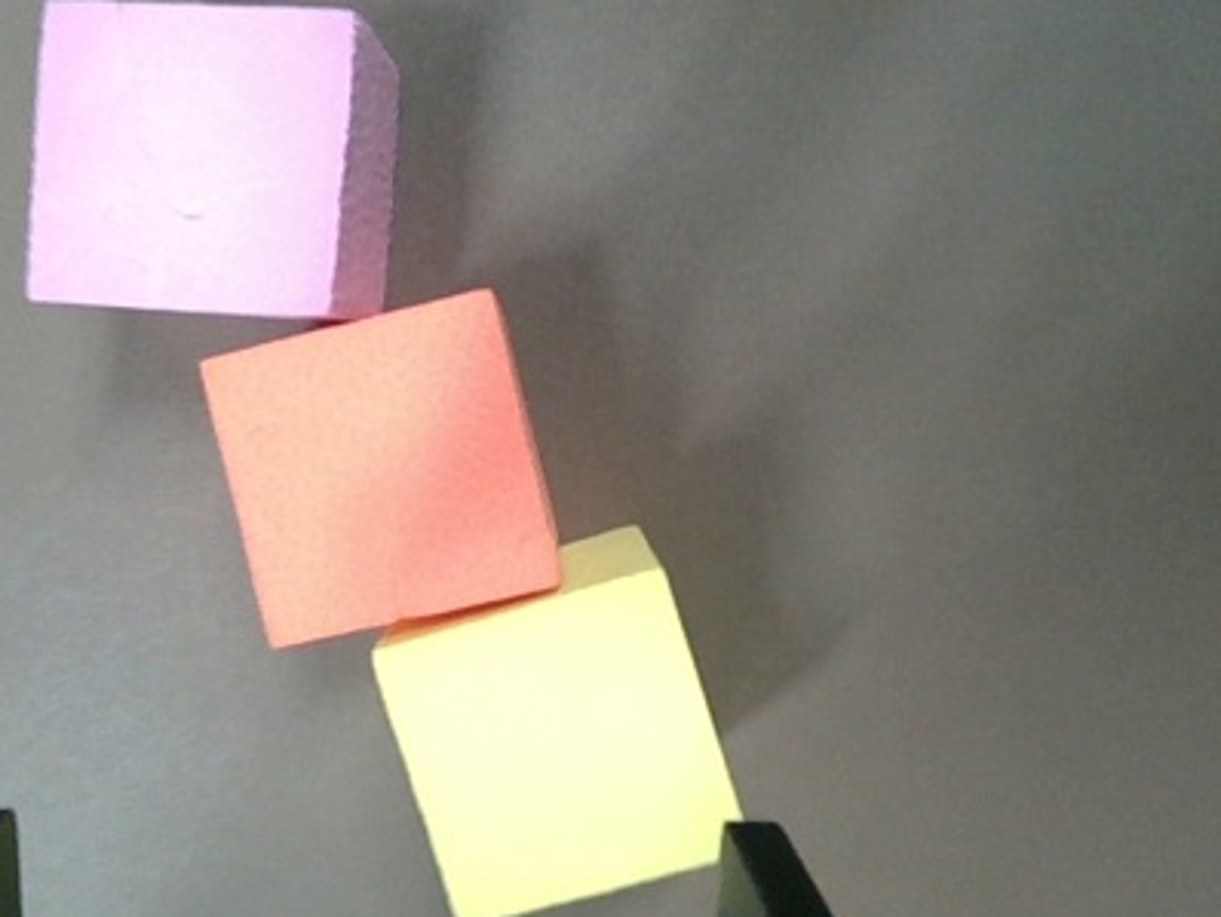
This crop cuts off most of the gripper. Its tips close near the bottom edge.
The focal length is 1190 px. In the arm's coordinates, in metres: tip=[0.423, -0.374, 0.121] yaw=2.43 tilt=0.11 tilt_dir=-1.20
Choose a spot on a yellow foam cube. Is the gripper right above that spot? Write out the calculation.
Yellow foam cube: pixel (553, 728)
Going straight down, the gripper lands at: (430, 727)
Gap right in the picture ≈ 0.024 m
Gap up in the picture ≈ 0.000 m
Picture right, in the arm's axes = (cos(yaw), sin(yaw)) = (cos(2.43), sin(2.43)) = (-0.757, 0.653)
Picture up, in the arm's axes = (-sin(yaw), cos(yaw)) = (-0.653, -0.757)
Move = gap right × picture right + gap up × picture up = 0.024 × (-0.757, 0.653) + 0.000 × (-0.653, -0.757) = (-0.018, 0.016) m
Goal = tip + move = (0.423, -0.374) + (-0.018, 0.016) = (0.405, -0.358) m
Length of the move = √((-0.018)² + 0.016²) = 0.024 m
Lined up (within 0.02 m)? 0.024 ≥ 0.02, so no
